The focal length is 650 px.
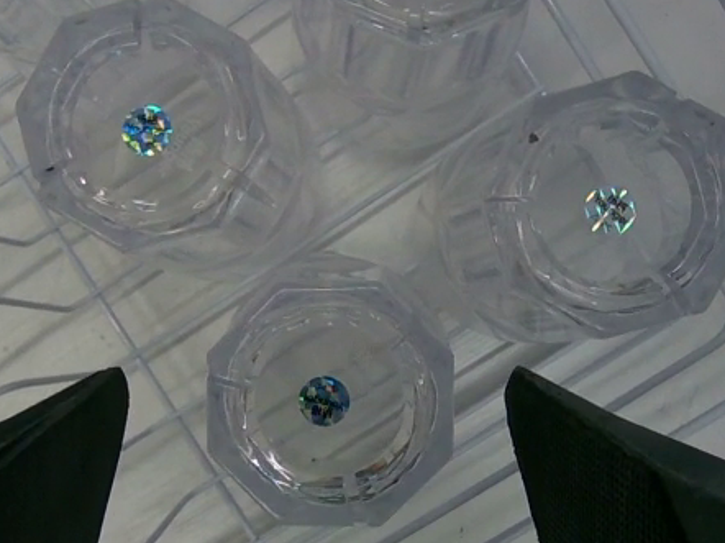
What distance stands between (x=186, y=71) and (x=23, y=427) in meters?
0.099

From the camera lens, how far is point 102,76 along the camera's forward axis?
0.529 feet

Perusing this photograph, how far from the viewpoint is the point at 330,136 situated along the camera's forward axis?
27.2 centimetres

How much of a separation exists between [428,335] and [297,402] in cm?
3.7

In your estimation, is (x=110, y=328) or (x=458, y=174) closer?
(x=458, y=174)

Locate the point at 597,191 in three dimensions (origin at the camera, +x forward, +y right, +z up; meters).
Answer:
(0.166, 0.059, 0.020)

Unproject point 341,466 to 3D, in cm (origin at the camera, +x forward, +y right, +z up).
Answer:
(16.1, -0.5, -4.9)

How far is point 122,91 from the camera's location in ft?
0.530

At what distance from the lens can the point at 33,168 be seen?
0.524 ft

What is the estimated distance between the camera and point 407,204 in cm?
27.4

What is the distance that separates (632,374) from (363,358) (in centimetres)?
16.5

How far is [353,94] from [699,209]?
4.25 inches

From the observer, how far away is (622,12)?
273 mm

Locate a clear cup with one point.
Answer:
(330, 407)

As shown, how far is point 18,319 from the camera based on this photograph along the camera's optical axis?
273mm

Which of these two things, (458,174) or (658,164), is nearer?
(658,164)

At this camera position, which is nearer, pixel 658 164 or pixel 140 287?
pixel 658 164

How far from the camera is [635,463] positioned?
9.0cm
